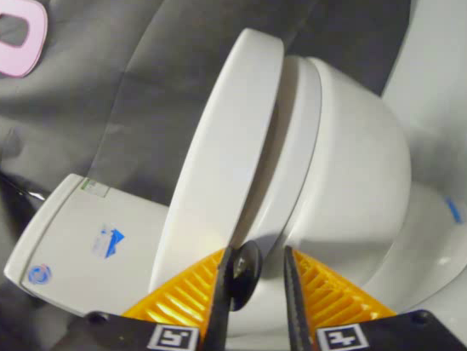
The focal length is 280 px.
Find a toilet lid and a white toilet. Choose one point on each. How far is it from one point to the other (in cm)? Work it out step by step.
Toilet lid: pixel (231, 130), depth ~ 15.4 cm
White toilet: pixel (296, 173), depth ~ 16.5 cm
Difference across the image ~ 4.7 cm
Depth difference = 16.5 - 15.4 = 1.1 cm
Straight-line distance = sqrt(difference across the image**2 + depth difference**2) = sqrt(4.7**2 + 1.1**2) = 4.8 cm
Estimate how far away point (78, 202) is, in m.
0.453
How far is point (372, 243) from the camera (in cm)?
17.8
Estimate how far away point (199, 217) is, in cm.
15.0
